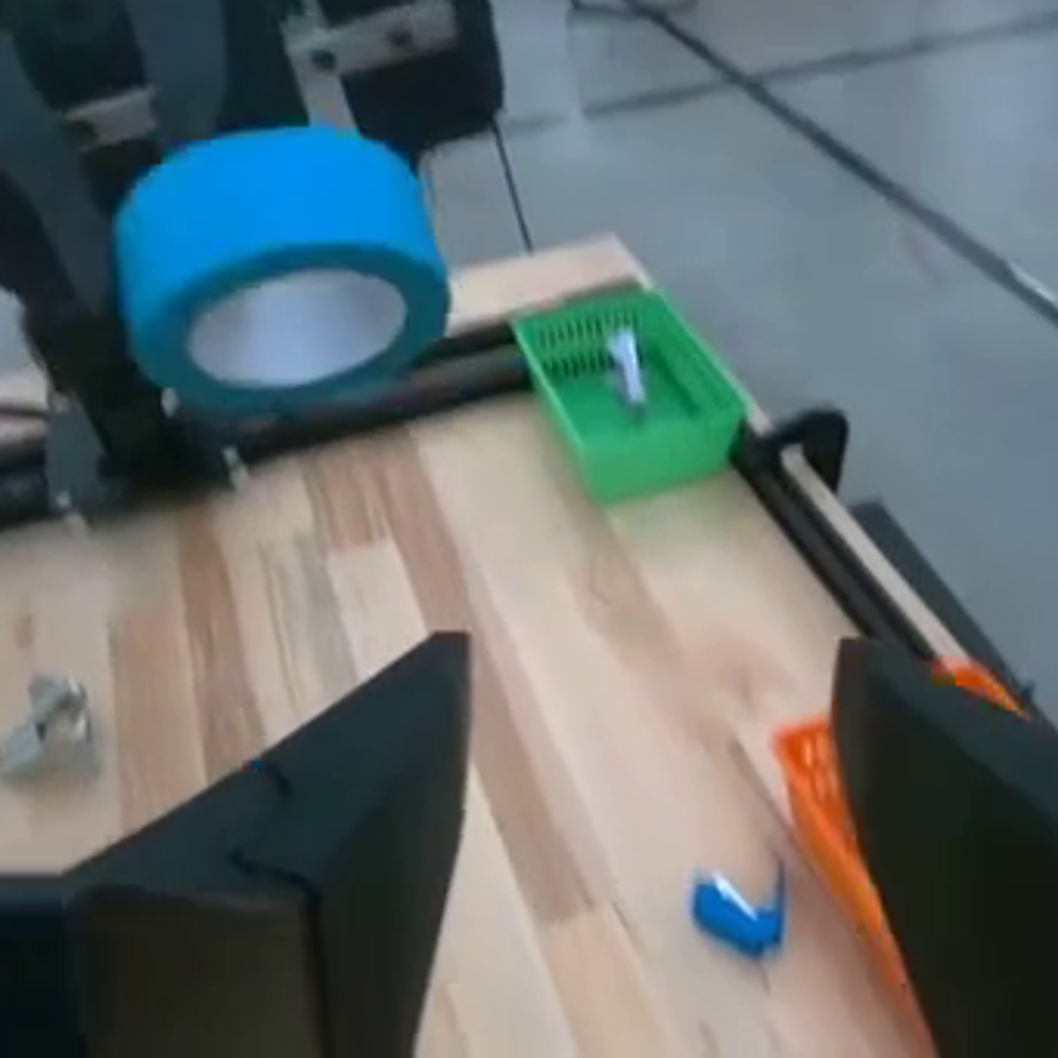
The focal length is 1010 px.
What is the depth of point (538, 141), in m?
3.020
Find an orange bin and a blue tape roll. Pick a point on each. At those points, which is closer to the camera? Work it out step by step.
Orange bin: at (802, 746), depth ≈ 46.1 cm
Blue tape roll: at (280, 255), depth ≈ 17.0 cm
Compare the depths: 17.0 < 46.1
Answer: blue tape roll
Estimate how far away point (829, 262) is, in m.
2.463
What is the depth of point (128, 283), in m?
0.183
